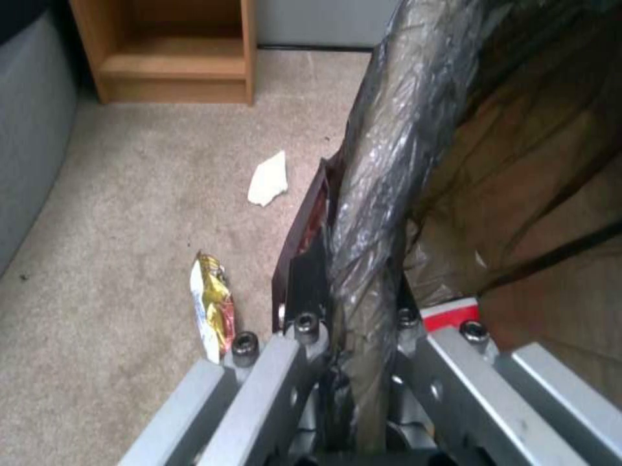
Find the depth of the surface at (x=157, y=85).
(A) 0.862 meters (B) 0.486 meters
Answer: A
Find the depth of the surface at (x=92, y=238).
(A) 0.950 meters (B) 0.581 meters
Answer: B
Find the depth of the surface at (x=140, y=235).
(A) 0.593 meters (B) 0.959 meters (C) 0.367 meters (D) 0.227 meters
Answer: A
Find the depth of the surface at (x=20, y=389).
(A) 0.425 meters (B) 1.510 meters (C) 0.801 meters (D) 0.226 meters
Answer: A
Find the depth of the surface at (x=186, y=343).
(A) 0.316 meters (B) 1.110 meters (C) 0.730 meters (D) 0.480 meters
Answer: D
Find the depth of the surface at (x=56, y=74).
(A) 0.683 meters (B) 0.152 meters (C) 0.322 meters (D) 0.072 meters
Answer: A
